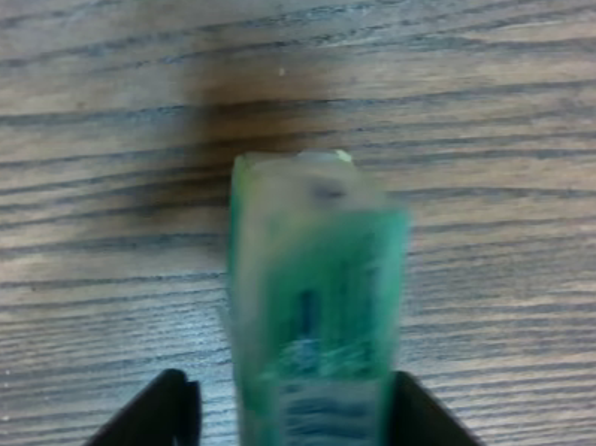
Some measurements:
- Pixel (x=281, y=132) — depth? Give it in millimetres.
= 114
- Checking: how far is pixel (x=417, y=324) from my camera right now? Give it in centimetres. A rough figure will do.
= 13
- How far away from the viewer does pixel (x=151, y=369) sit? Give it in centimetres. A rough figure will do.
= 13
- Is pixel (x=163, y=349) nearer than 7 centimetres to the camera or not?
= no
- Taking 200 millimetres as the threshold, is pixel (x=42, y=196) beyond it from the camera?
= no
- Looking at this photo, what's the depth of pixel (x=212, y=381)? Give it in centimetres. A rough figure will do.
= 13
